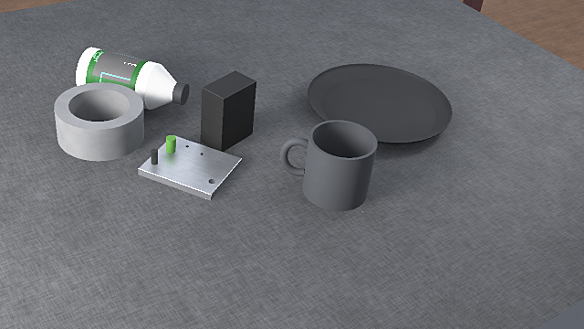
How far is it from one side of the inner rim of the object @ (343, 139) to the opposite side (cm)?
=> 7 centimeters
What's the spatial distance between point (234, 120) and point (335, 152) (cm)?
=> 14 centimeters
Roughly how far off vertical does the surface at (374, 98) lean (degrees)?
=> 90 deg
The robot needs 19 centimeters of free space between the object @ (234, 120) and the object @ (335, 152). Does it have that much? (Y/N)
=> N
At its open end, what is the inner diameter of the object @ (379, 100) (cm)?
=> 21 centimeters
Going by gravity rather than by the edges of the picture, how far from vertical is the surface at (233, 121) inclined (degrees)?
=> 0 deg
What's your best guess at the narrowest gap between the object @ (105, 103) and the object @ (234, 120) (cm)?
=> 7 centimeters
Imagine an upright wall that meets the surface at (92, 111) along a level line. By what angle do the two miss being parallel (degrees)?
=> 0 deg
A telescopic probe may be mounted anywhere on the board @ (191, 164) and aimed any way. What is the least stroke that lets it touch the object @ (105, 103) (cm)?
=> 3 centimeters
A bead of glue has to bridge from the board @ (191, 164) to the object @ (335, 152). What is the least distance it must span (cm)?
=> 6 centimeters
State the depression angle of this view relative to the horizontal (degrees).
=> 37 deg
